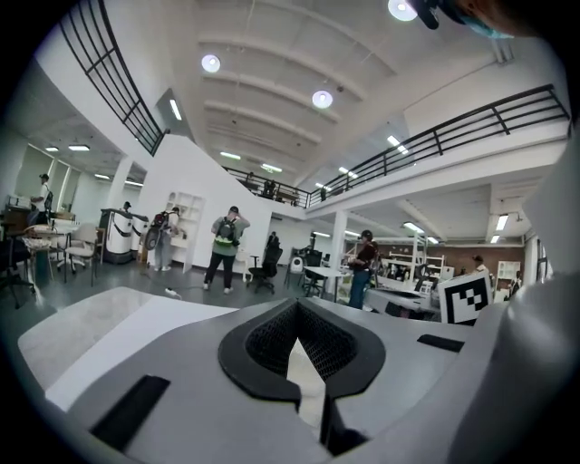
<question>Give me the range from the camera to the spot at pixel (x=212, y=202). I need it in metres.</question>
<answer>3.31 m</answer>
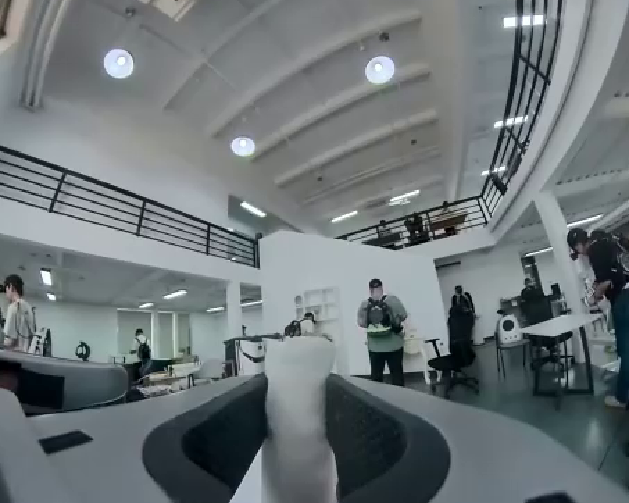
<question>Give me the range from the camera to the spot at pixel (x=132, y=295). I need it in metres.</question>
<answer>5.01 m</answer>
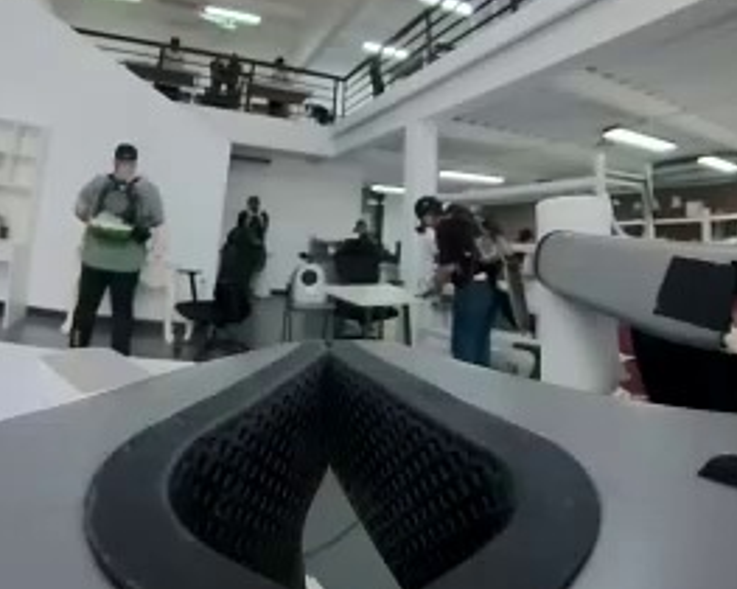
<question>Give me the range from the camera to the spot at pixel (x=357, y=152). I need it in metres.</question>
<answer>6.20 m</answer>
